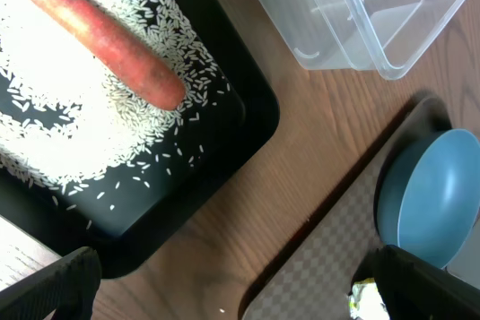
If the robot shifts sideways to the camera's right, does it go away from or toward the carrot located at x=144, y=73?

Away from

Suppose a toy car drives from the pale blue bowl located at x=432, y=186 straight to the photo's left side. Does it have to cross the middle of the photo?

Yes

